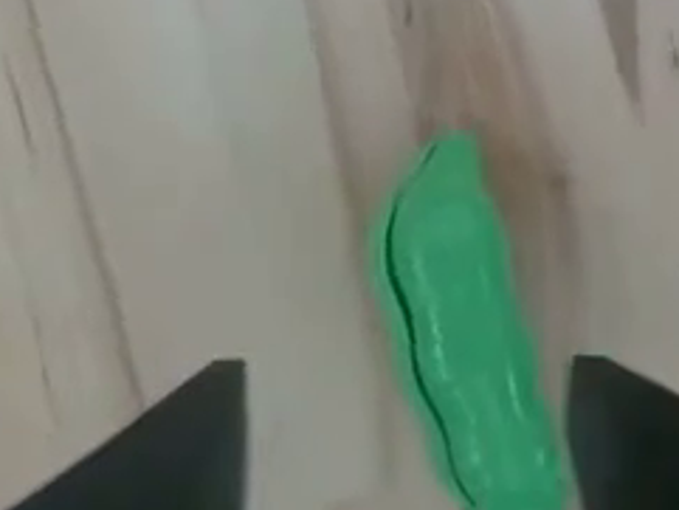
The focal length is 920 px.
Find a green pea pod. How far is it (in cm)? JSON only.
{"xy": [466, 359], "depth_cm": 19.9}
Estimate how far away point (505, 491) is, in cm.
20.2
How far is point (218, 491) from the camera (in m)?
0.085
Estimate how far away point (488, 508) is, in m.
0.204
